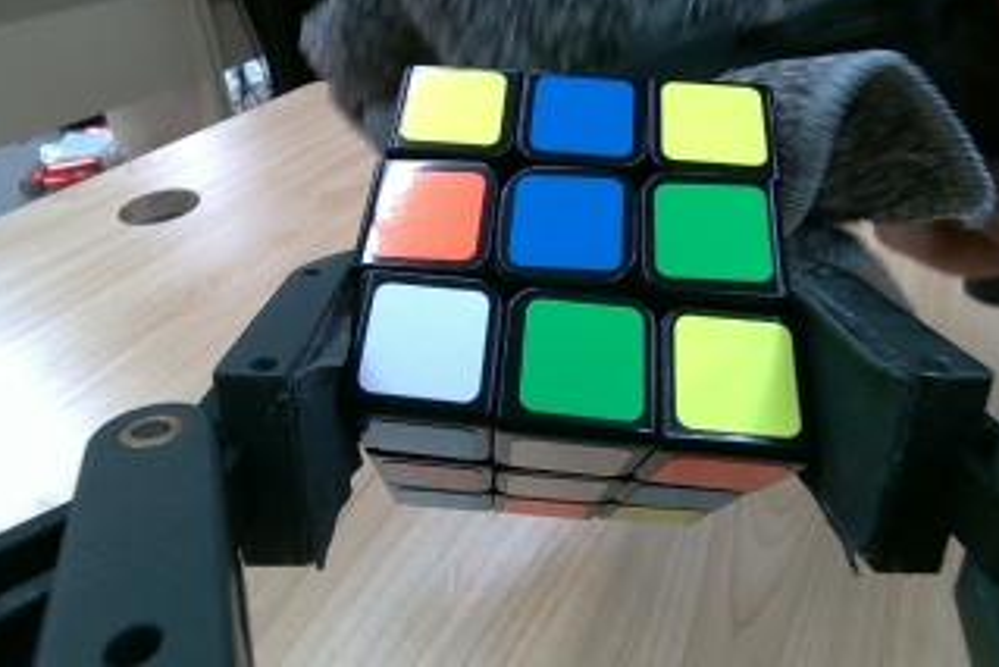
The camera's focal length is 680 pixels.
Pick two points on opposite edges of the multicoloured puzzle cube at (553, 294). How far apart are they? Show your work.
Actual size ≈ 5.6 cm
Edge pixels: (360, 284), (786, 308)
Size in the image = √((786 − 360)² + (308 − 284)²) = 427 px
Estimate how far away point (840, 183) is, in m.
0.136
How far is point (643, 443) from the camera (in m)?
0.079
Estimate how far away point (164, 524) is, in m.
0.058
